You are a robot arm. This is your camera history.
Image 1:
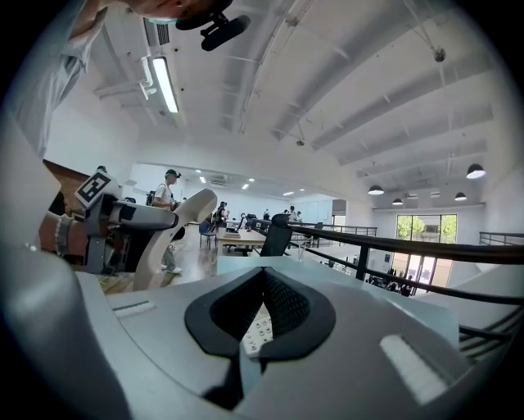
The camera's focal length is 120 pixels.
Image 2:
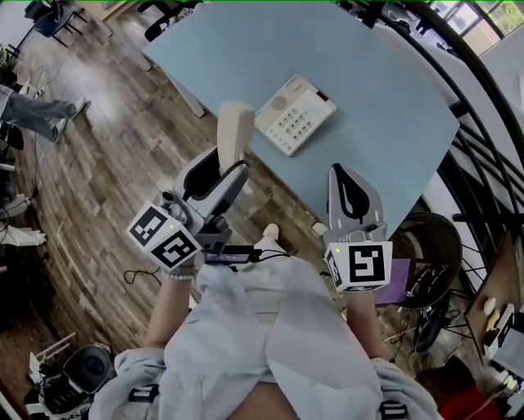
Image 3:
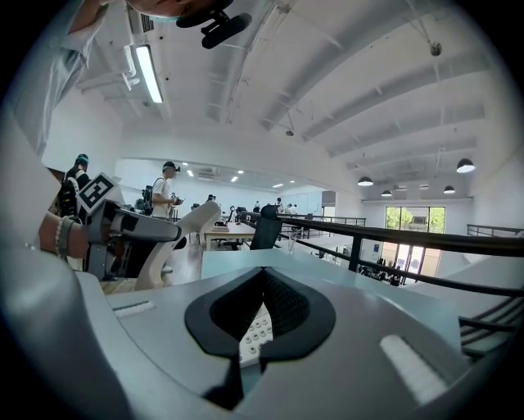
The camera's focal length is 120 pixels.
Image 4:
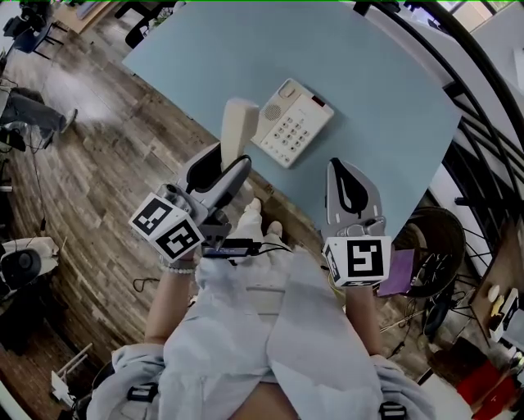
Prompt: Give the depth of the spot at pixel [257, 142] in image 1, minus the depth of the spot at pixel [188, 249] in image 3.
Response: 85cm

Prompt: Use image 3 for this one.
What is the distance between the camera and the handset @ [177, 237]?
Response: approximately 15cm

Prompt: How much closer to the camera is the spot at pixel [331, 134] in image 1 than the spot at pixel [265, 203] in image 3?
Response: 250cm

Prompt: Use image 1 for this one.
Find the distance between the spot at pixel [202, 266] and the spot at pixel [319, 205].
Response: approximately 531cm

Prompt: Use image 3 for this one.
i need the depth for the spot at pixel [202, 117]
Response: approximately 277cm

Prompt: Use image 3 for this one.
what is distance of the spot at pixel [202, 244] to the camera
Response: approximately 319cm

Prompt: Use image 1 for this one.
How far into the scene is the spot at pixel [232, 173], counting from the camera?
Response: approximately 337cm

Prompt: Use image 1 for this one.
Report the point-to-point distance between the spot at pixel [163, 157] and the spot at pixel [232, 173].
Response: approximately 203cm

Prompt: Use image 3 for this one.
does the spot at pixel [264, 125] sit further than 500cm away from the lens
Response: no

